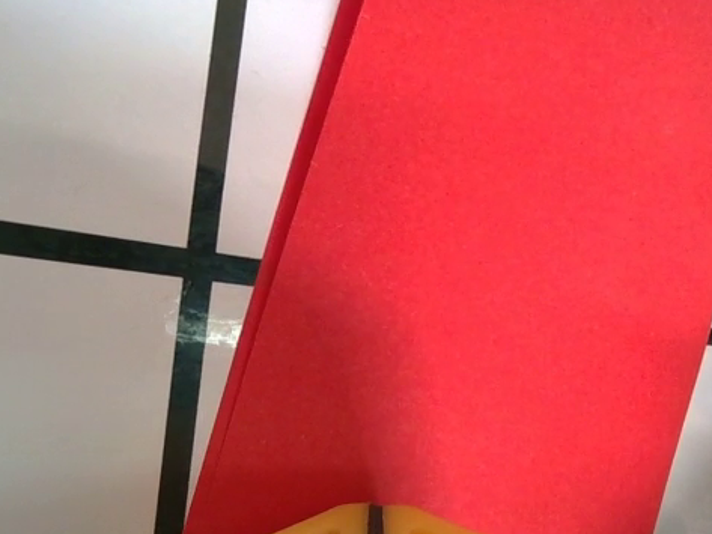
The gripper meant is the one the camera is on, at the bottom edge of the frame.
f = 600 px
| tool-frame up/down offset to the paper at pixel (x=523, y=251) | 36 mm up. |
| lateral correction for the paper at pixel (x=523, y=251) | Right. |
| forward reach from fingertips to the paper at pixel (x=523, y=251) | 29 mm. |
